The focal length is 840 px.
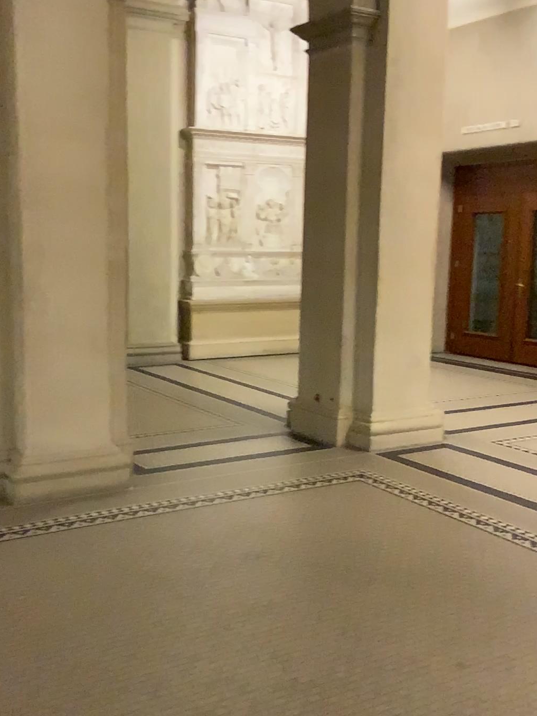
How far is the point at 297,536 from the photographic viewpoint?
441 cm

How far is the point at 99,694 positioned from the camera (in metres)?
2.82

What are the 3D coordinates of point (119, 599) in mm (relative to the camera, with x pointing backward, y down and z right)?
(-3571, 1029, -635)

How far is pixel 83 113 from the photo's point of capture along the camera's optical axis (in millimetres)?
4784

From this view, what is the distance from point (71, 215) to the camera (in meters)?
4.84

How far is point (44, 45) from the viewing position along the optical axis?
4659 millimetres

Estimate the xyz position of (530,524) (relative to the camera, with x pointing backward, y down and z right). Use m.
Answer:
(-4.61, 0.90, 1.41)

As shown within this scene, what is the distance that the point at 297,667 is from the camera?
10.0 feet

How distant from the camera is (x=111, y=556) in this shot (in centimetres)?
406

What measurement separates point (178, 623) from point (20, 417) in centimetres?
202

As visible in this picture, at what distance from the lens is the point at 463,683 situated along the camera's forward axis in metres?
2.99

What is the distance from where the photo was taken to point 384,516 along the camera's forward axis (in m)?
4.75

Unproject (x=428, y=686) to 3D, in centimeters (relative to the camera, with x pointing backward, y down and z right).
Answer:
(-295, 114, 55)
